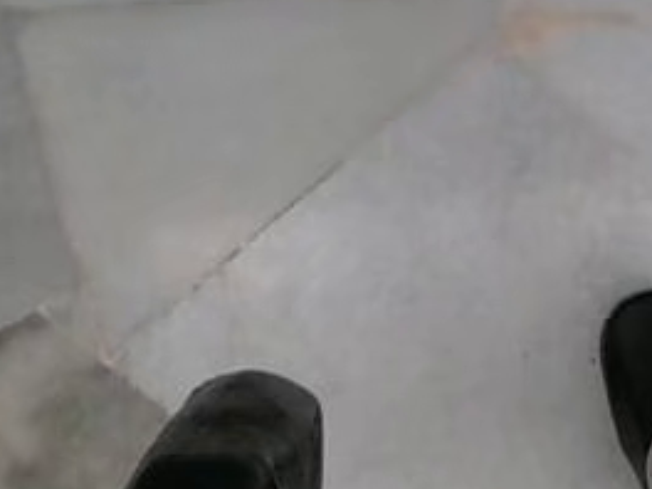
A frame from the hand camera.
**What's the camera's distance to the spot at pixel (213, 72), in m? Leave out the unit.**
0.690

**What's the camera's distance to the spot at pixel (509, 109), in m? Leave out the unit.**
0.641

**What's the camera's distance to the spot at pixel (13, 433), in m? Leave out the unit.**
0.730

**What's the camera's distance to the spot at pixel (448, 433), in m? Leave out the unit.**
0.647

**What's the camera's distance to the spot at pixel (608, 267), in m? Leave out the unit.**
0.624

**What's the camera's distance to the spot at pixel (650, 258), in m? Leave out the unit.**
0.618

